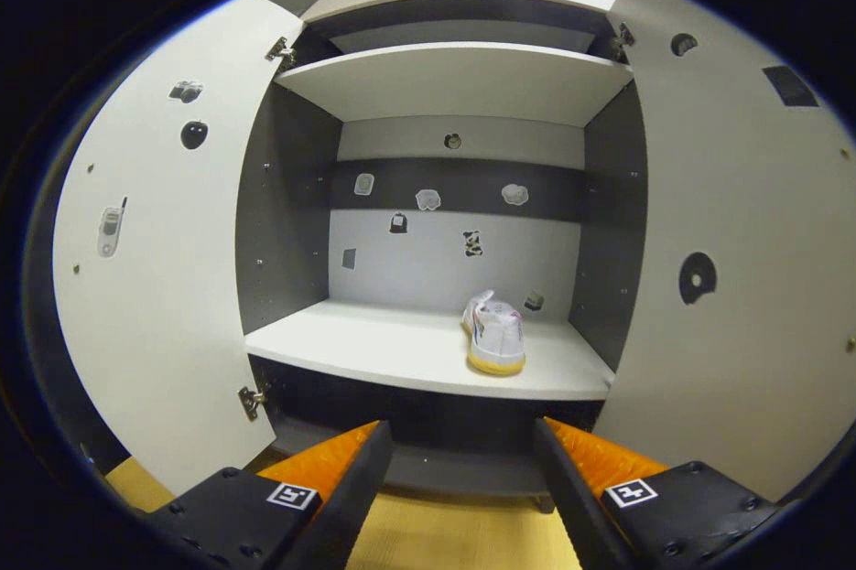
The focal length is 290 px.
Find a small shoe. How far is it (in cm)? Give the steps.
Pixel: (497, 329)
Endpoints: (472, 335), (522, 340)
Span in the image = √((522 - 472)² + (340 - 335)²) = 50 px
True span ≈ 5.3 cm
Distance from the camera = focal length × true span / span in the image = 290 × 5.3 / 50 = 30.7 cm
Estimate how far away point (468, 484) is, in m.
0.325
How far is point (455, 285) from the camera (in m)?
0.545
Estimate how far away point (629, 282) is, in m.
0.288
